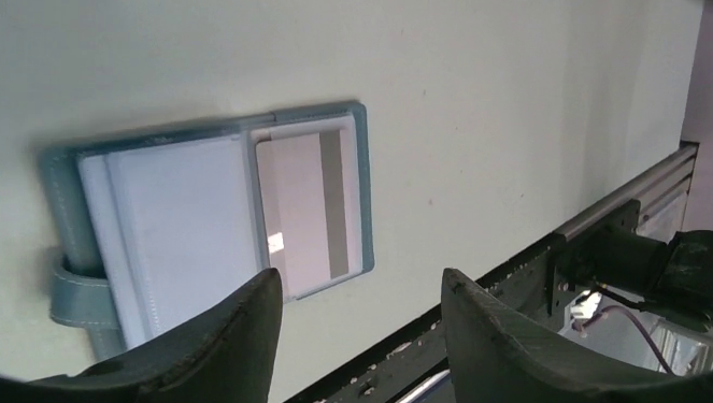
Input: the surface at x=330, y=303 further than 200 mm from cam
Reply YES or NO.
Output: YES
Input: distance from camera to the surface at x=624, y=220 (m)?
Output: Depth: 0.538 m.
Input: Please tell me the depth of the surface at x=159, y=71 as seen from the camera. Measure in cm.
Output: Estimated at 19.6 cm.
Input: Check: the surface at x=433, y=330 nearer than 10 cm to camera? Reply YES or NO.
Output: NO
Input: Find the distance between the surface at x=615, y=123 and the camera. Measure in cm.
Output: Depth: 48.7 cm.
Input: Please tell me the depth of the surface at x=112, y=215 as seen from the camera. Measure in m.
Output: 0.188 m, roughly.
